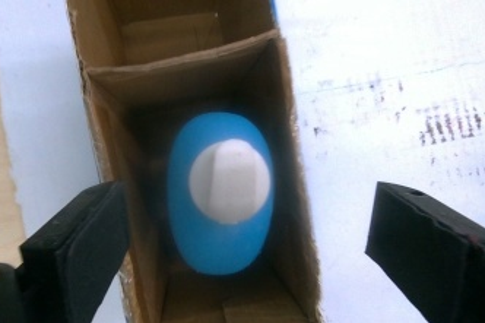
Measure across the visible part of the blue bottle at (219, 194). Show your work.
True size ≈ 8.0 cm
Edges: (216, 274), (223, 114)
Size in the image = √((223 − 216)² + (274 − 114)²) = 160 px
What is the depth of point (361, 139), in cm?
32.9
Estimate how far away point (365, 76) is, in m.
0.328
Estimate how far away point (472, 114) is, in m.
0.338
